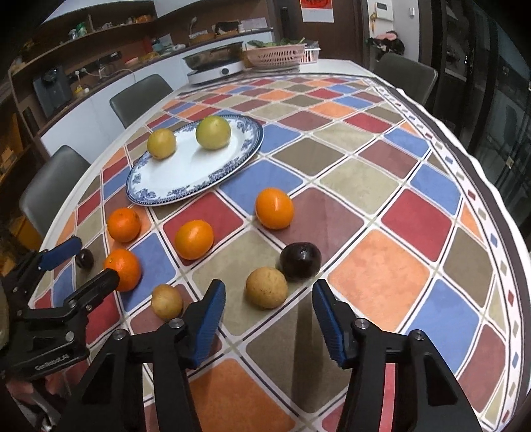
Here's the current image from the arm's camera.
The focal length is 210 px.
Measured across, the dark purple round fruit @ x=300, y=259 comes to 3 cm.
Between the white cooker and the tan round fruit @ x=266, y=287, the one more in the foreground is the tan round fruit.
